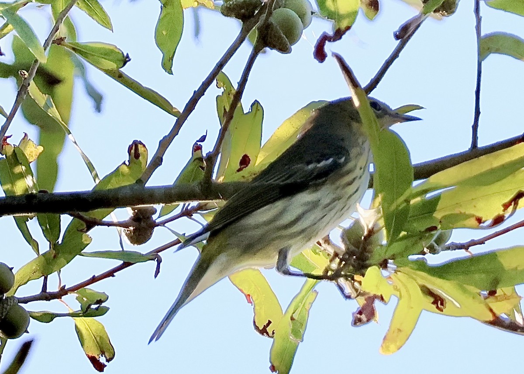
Query: what length is the green round fruit at (x=288, y=24)
Result: 12 mm
Query: The green round fruit at (x=288, y=24) and the warbler at (x=287, y=200): which one is nearer to the camera?
Result: the green round fruit
Query: please estimate depth for the thin twig at (x=199, y=96)
Result: 268 mm
